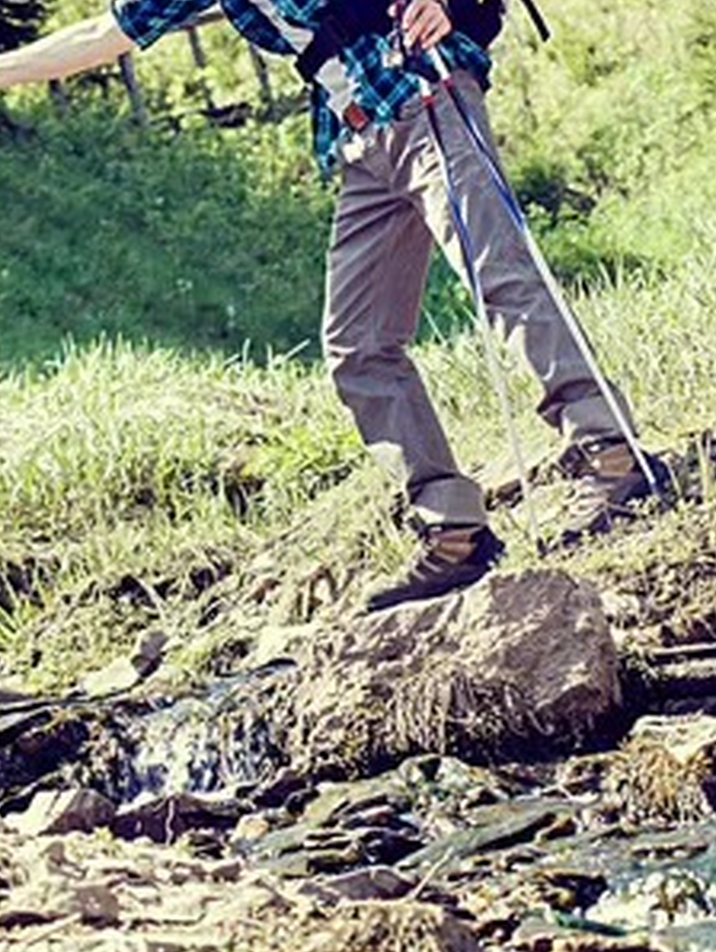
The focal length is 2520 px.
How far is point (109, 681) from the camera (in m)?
7.266
